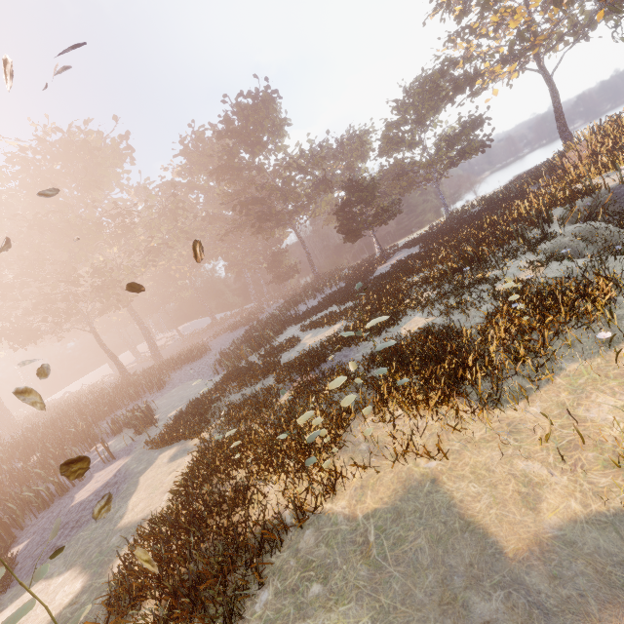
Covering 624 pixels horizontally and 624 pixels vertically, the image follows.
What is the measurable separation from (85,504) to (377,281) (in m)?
19.3

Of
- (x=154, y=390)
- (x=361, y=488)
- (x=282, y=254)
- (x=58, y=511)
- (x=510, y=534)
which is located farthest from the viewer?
(x=282, y=254)

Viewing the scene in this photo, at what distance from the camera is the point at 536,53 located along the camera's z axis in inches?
1443

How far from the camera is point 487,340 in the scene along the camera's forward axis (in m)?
7.27

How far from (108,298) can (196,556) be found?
124ft

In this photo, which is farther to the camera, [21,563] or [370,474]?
[21,563]

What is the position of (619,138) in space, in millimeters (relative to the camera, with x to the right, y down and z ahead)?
(22107, -12437, 22422)

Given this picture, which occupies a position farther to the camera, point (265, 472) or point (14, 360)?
point (14, 360)

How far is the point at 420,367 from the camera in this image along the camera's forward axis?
7.77 metres

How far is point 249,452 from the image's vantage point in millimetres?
8805

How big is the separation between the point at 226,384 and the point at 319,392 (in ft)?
27.4

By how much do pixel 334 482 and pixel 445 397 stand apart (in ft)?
9.41

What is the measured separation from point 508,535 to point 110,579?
7.75m

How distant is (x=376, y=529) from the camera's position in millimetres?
4684

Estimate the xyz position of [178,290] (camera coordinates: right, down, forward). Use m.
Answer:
(-29.99, -4.94, 70.31)

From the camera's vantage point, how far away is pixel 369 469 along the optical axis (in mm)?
5836

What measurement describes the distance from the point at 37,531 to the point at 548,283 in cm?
1861

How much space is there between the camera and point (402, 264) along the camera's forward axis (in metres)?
23.2

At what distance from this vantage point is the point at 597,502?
3762 mm

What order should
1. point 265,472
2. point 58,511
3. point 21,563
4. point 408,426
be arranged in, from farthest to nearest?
point 58,511 → point 21,563 → point 265,472 → point 408,426

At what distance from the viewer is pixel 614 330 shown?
5.95 m

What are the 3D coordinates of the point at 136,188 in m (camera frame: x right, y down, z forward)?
(-36.14, -25.32, 64.06)

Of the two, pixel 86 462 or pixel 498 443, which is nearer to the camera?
pixel 86 462
